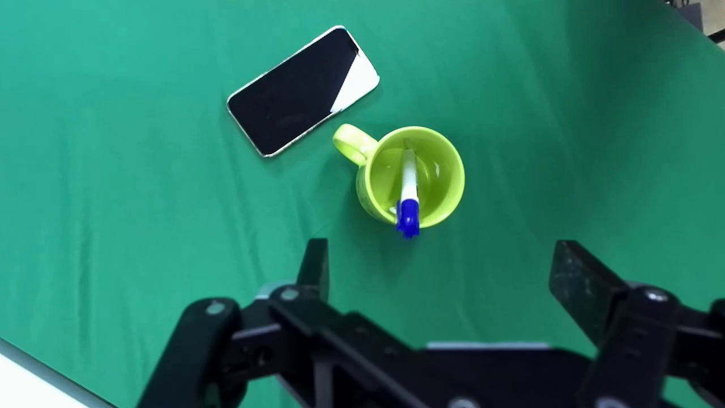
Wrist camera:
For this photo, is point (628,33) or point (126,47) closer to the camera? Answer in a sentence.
Point (126,47) is closer.
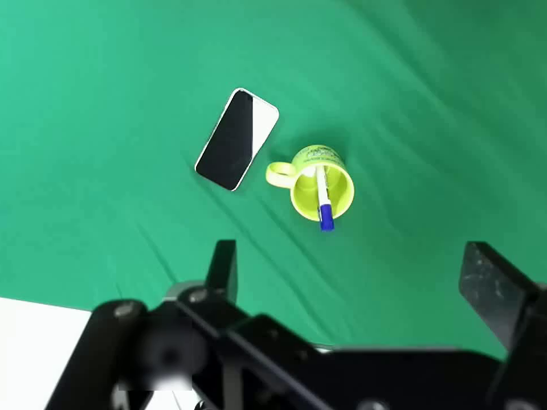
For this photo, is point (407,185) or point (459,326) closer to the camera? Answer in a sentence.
Point (407,185) is closer.
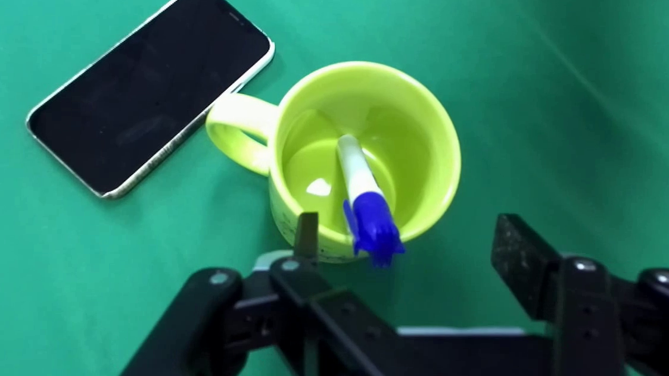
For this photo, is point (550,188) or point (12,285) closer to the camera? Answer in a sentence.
Point (12,285) is closer.
